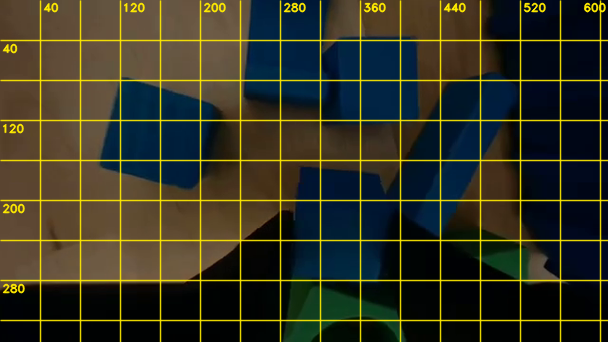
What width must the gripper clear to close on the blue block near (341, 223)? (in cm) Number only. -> 2.6
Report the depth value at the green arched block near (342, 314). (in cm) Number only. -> 11.8
